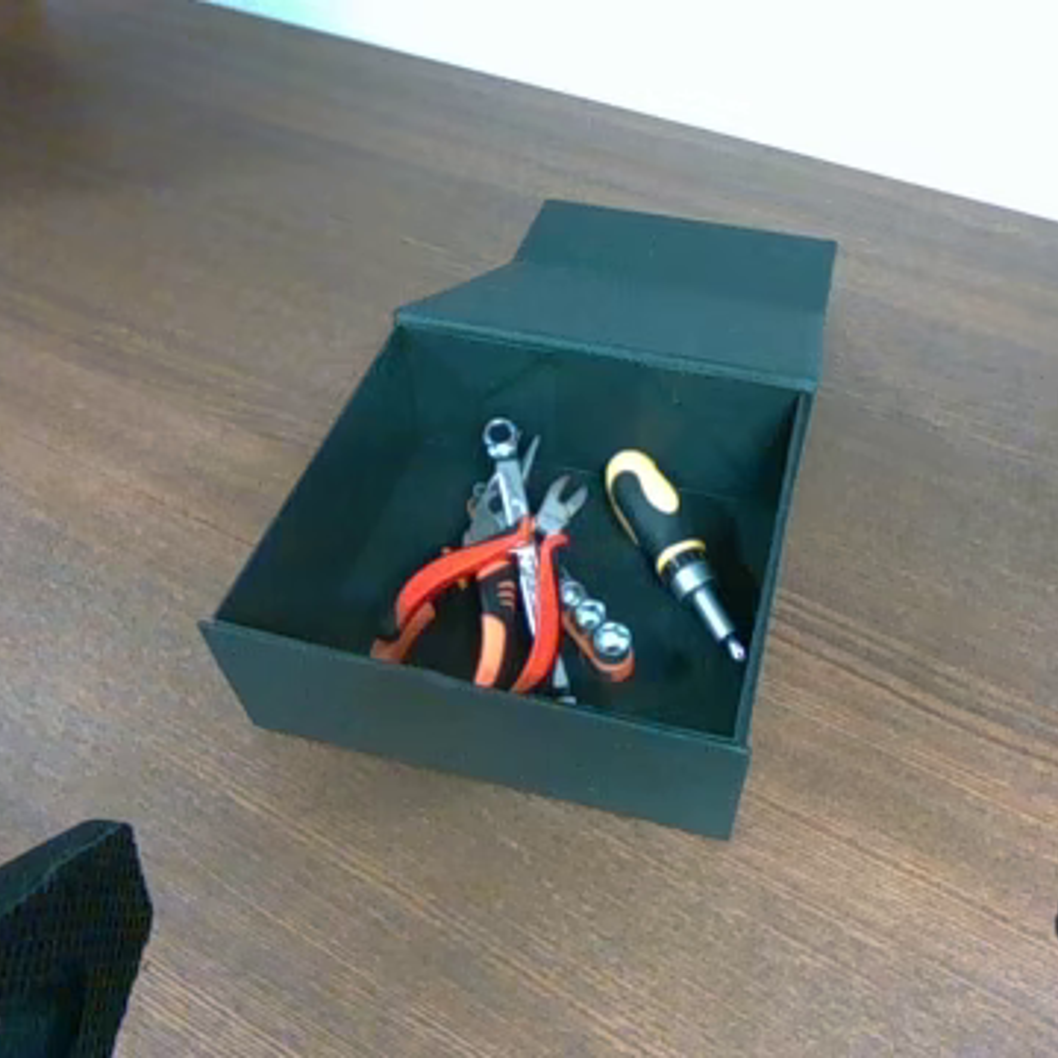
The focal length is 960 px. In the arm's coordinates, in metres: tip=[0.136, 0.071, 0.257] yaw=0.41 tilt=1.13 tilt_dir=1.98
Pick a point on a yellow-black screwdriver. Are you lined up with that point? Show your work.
Yellow-black screwdriver: at (648, 504)
Going straight down, the gripper lands: below the picture
Error right in the picture ≈ 0.019 m
Error up in the picture ≈ 0.263 m
Picture right, in the arm's axes = (cos(yaw), sin(yaw)) = (cos(0.41), sin(0.41)) = (0.917, 0.399)
Picture up, in the arm's axes = (-sin(yaw), cos(yaw)) = (-0.399, 0.917)
Move = error right × picture right + error up × picture up = 0.019 × (0.917, 0.399) + 0.263 × (-0.399, 0.917) = (-0.088, 0.249) m
Goal = tip + move = (0.136, 0.071) + (-0.088, 0.249) = (0.048, 0.320) m
Length of the move = √((-0.088)² + 0.249²) = 0.264 m
Lined up (within 0.02 m)? 0.264 ≥ 0.02, so no
